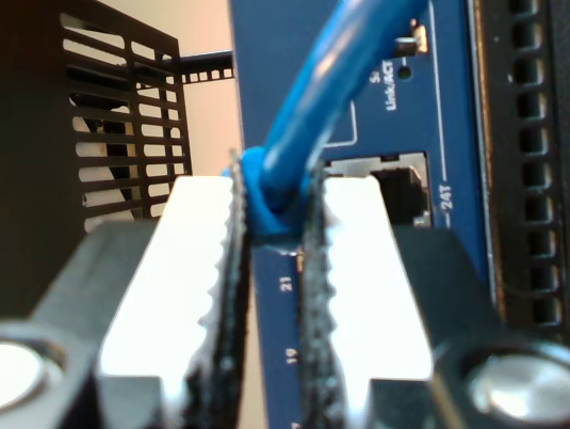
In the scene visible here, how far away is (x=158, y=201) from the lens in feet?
1.585

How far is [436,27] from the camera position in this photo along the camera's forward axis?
4.59 inches

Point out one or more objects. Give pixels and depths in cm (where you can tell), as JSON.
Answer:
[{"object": "thin bright blue cable", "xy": [313, 105]}, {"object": "blue network switch", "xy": [287, 9], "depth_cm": 12.2}]

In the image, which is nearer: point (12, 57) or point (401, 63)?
point (401, 63)

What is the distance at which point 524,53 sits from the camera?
104 millimetres

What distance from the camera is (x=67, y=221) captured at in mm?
356

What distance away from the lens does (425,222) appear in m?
0.120

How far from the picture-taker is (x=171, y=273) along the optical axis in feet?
0.274

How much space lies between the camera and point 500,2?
0.105 m

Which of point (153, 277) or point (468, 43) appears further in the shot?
point (468, 43)

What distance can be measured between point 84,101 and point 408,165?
309 mm

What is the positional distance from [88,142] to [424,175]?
30.4 centimetres

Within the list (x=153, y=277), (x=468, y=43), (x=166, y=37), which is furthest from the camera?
(x=166, y=37)

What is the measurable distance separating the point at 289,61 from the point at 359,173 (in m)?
0.025

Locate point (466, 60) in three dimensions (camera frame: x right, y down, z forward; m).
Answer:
(0.033, -0.028, 0.116)

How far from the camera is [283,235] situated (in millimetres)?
110

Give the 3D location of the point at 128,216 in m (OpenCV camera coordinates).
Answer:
(-0.103, 0.001, 0.431)
